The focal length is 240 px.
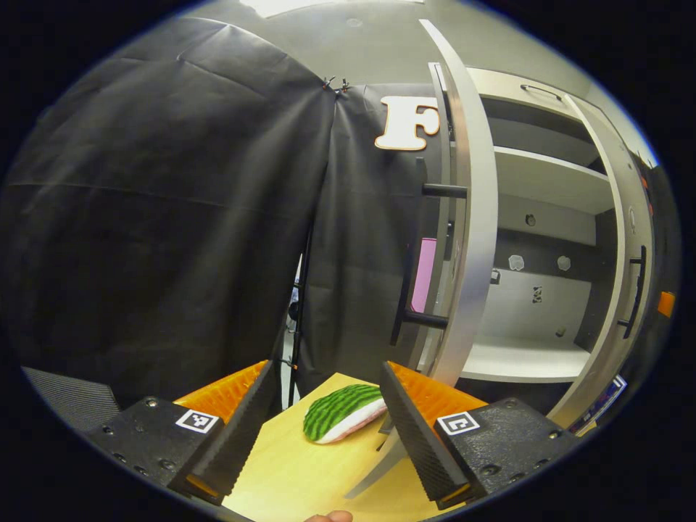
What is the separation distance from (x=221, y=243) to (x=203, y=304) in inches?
6.44

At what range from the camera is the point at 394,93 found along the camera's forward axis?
2.205ft

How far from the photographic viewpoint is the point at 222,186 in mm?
438

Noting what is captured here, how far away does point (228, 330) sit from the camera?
49.8 centimetres

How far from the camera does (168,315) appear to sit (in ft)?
1.18

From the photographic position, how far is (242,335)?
1.773 feet

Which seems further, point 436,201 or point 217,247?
point 436,201

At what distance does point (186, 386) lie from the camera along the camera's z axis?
15.04 inches

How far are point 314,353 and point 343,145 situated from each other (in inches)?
33.89

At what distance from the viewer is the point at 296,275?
0.72 m

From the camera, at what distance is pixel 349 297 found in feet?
2.49

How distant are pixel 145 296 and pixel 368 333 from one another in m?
0.65

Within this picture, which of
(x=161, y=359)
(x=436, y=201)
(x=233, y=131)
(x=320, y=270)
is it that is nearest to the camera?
(x=161, y=359)

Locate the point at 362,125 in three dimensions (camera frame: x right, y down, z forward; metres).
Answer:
(0.063, -0.582, 0.741)

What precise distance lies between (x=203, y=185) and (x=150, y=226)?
0.497ft

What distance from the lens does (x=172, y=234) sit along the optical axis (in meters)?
0.36

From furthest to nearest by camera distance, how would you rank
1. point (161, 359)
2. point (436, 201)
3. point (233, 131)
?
1. point (436, 201)
2. point (233, 131)
3. point (161, 359)

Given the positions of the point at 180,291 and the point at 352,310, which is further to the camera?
the point at 352,310

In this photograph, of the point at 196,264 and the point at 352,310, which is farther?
the point at 352,310

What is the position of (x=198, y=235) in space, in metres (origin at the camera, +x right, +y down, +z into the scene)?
(-0.314, -0.064, 0.413)

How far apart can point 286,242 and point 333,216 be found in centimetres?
19.1

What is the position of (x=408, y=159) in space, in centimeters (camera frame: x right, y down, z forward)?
(20.0, -37.3, 66.7)

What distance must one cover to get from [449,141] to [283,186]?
45.2cm
